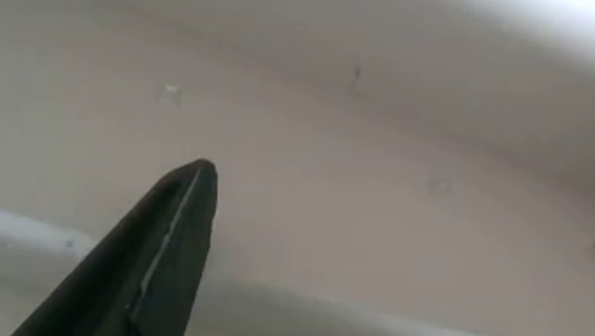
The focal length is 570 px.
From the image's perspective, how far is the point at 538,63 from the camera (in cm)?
24.4

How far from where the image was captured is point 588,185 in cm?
27.0

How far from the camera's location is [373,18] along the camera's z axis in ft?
0.782

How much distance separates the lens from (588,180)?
0.885 feet

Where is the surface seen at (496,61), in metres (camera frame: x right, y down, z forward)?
(0.089, -0.048, 0.245)

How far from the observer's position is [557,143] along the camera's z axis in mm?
263

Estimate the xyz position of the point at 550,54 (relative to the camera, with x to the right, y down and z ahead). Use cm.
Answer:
(11.3, -5.1, 24.1)

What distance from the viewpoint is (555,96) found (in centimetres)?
25.2

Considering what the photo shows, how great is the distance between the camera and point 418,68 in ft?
0.815

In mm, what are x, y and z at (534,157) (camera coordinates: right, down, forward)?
(117, -5, 266)

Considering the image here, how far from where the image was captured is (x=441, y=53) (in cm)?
24.5

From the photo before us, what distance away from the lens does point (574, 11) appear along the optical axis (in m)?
0.230
